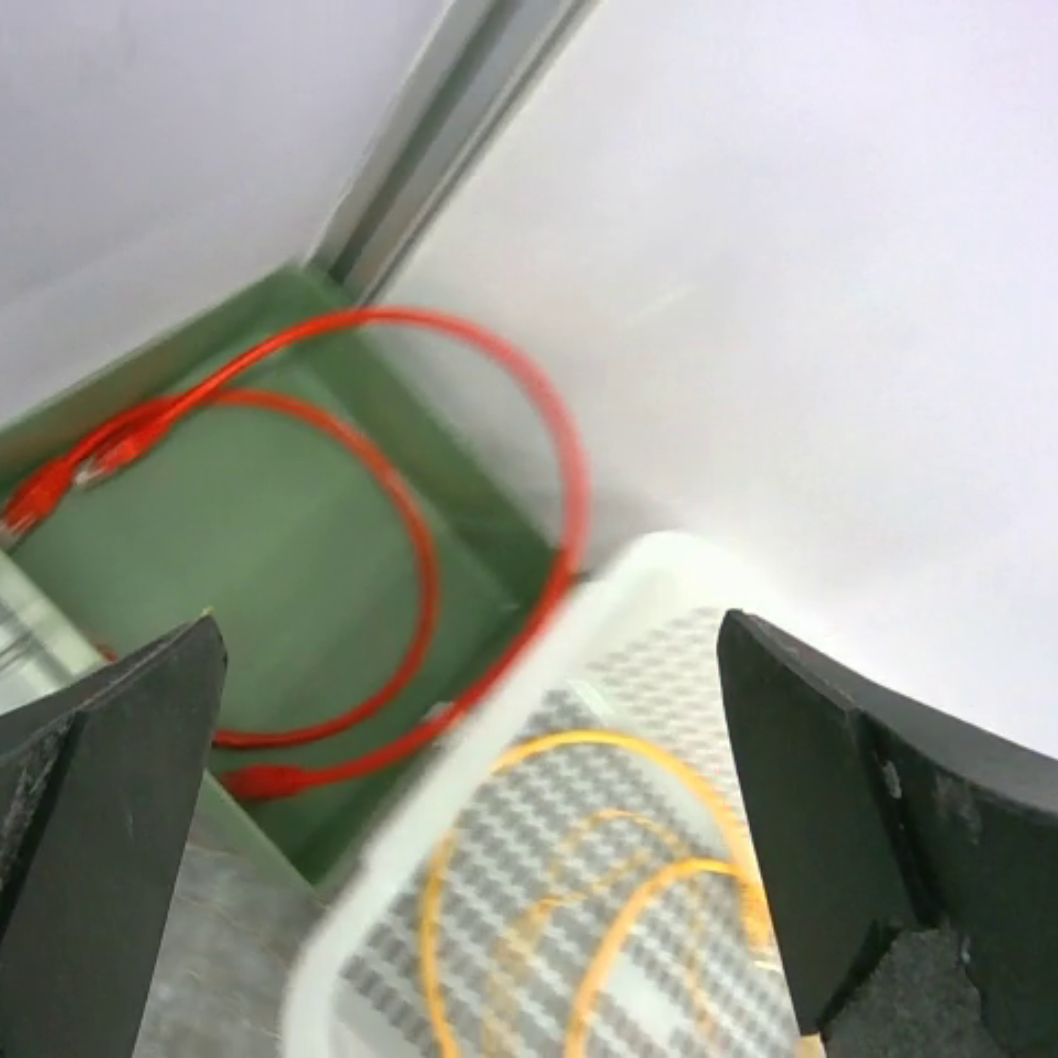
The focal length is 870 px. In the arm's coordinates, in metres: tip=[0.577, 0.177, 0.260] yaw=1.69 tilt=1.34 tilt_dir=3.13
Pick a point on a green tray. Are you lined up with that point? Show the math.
Green tray: at (250, 519)
Going straight down, the gripper lands at: (179, 799)
Offset right in the image ≈ 0.015 m
Offset up in the image ≈ 0.125 m
Image right, in the arm's axes = (cos(yaw), sin(yaw)) = (cos(1.69), sin(1.69)) = (-0.119, 0.993)
Image up, in the arm's axes = (-sin(yaw), cos(yaw)) = (-0.993, -0.119)
Move = offset right * image right + offset up * image up = 0.015 * (-0.119, 0.993) + 0.125 * (-0.993, -0.119) = (-0.126, 0.000) m
Goal = tip + move = (0.577, 0.177) + (-0.126, 0.000) = (0.451, 0.177) m
Distance to move = sqrt((-0.126)^2 + 0.000^2) = 0.126 m
Lined up (within 0.02 m)? 0.126 >= 0.02, so no
